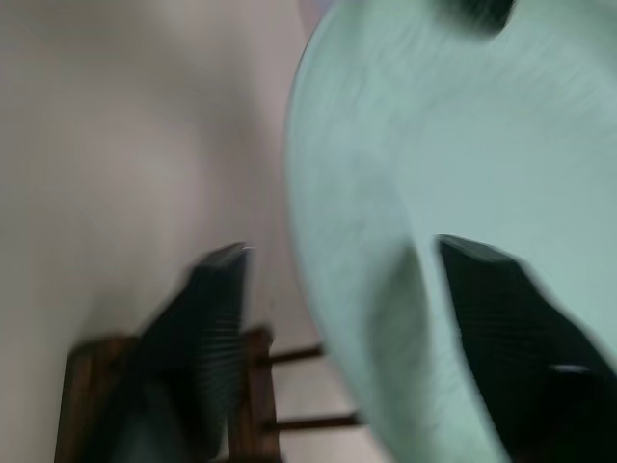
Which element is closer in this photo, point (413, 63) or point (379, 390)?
point (379, 390)

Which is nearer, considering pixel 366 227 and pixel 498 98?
pixel 366 227

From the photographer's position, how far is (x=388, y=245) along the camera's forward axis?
10.7 cm

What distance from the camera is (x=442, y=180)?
0.127m

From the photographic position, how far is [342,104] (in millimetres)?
116

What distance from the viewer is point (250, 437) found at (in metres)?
0.222

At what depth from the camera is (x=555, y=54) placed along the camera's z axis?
15.2 cm

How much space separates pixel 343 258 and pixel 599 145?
139mm

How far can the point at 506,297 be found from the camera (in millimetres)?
73

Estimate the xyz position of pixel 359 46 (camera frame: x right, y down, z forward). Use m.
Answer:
(0.018, -0.059, 0.121)

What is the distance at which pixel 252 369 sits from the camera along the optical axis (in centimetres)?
23.4

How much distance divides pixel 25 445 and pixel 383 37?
0.647 feet

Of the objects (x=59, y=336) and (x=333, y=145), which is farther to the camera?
(x=59, y=336)

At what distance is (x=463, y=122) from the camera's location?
0.452 feet

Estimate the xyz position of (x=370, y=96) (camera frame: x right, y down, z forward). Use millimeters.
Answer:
(22, -44, 125)

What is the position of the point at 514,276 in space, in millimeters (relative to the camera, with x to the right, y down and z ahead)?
(41, 9, 74)

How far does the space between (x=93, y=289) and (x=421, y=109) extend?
16.6 cm

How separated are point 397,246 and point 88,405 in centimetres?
13.7

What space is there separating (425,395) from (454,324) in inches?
0.99

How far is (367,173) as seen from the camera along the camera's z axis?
113 mm

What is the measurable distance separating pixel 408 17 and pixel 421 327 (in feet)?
0.350
